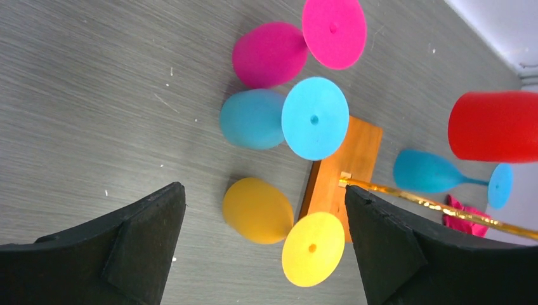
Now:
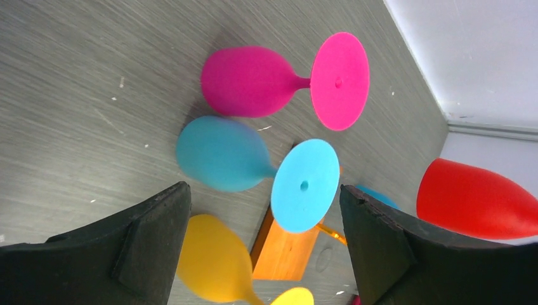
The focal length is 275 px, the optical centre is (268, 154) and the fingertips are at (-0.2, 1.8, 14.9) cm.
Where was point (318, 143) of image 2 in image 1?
[320, 81]
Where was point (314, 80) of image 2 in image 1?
[308, 29]
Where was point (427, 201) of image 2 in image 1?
[458, 135]
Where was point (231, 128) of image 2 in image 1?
[257, 93]
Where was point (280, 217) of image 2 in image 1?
[297, 149]
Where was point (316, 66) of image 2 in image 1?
[306, 16]
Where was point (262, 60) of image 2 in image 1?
[273, 30]
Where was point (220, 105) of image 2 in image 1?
[249, 78]
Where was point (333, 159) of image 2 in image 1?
[339, 96]
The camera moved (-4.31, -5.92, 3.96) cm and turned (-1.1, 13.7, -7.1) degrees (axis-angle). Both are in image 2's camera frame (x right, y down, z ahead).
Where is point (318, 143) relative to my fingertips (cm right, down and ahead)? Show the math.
Match in image 1: (320, 81)
Lens distortion: small
With the camera's turn undone = (320, 81) rotated by (1.1, -13.7, 7.1) degrees = (263, 80)
Shift in y = 80 - 143 = -63 px
Pixels from centre = 80 - 154 = -74 px
Depth = (focal length * move down - pixels from centre * move ahead) / shift = (275 * (-5.92) - (-74) * 3.96) / (-63) = (-1628 - (-293.04)) / (-63) = -1334.96 / (-63) = 21.2 cm
Right of the camera = (x - centre x) * depth / focal length = (318 - 268) * 21.2 / 275 = 3.9 cm
Down from the camera = (y - centre y) * depth / focal length = (143 - 154) * 21.2 / 275 = -0.8 cm
Offset = (right, down, depth) - fingertips = (3.9, -0.8, 21.2) - (-0.2, 1.8, 14.9) = (4.1, -2.6, 6.3) cm
Between the fingers? no
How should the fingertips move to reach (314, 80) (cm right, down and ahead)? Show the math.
Match in image 1: (308, 29)
Lens distortion: small
With the camera's turn undone = (308, 29) rotated by (1.1, -13.7, 7.1) degrees = (258, 26)
Shift in x = 258 - 314 = -56 px
Pixels from centre = 258 - 268 = -10 px
Depth = (focal length * move right - pixels from centre * move ahead) / shift = (275 * (-4.31) - (-10) * 3.96) / (-56) = (-1185.25 - (-39.6)) / (-56) = -1145.65 / (-56) = 20.5 cm
Right of the camera = (x - centre x) * depth / focal length = (314 - 268) * 20.5 / 275 = 3.4 cm
Down from the camera = (y - centre y) * depth / focal length = (80 - 154) * 20.5 / 275 = -5.5 cm
Offset = (right, down, depth) - fingertips = (3.4, -5.5, 20.5) - (-0.2, 1.8, 14.9) = (3.6, -7.3, 5.6) cm
Between the fingers? no
